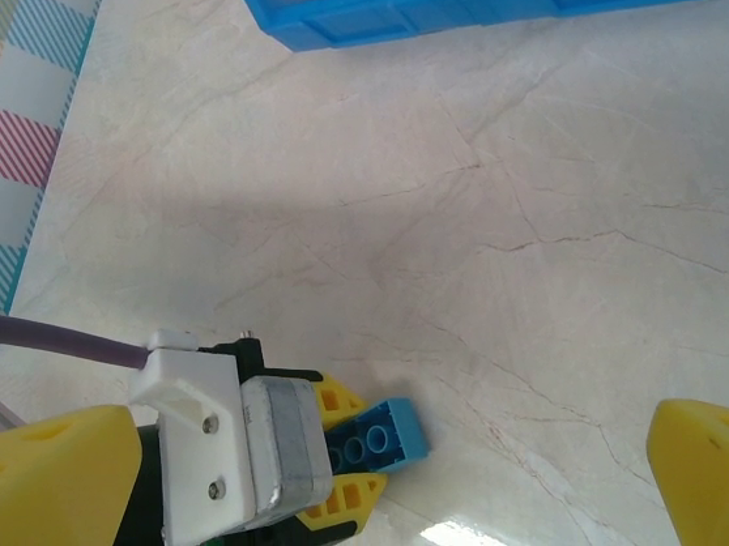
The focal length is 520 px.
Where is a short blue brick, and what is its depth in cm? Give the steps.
Location: (384, 439)
Edges: (363, 413), (386, 471)
Apparent span = sqrt((386 - 363)^2 + (471 - 413)^2) = 62 px
True span: about 3.0 cm
Distance from the camera = focal length * true span / apparent span = 520 * 3.0 / 62 = 25.2 cm
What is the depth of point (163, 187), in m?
0.485
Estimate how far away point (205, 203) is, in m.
0.437
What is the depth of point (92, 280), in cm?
52.8
